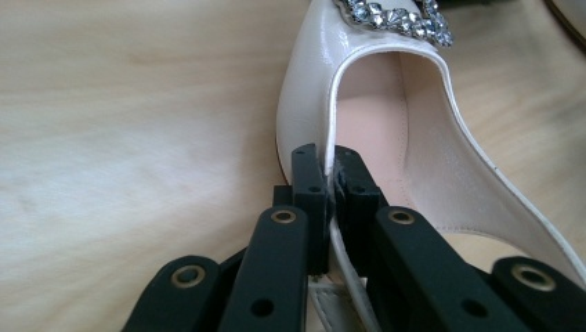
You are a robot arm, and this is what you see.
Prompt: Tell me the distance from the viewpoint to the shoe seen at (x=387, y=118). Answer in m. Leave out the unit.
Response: 0.18

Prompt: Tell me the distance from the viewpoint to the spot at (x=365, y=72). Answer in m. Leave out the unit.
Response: 0.18

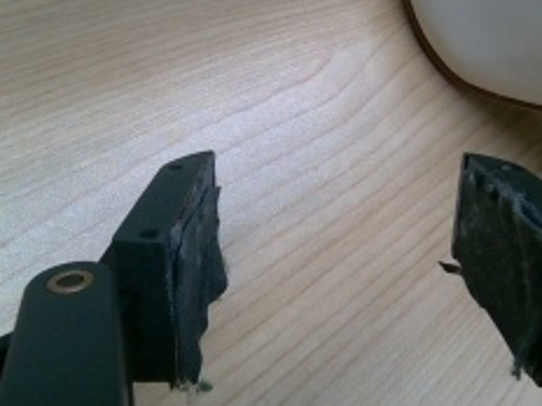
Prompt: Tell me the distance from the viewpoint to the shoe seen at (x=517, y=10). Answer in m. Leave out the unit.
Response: 0.15

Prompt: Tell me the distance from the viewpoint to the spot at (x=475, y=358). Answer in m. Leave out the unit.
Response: 0.15

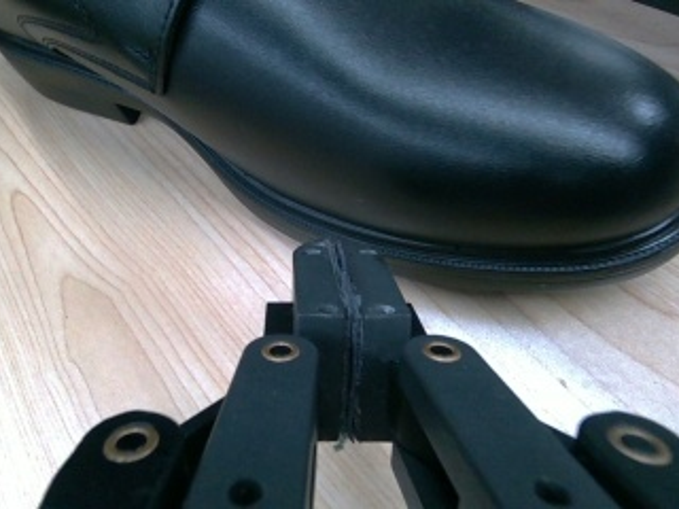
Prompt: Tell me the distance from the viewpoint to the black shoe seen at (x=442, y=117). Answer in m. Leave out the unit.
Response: 0.09

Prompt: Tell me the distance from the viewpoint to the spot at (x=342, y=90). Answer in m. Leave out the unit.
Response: 0.10

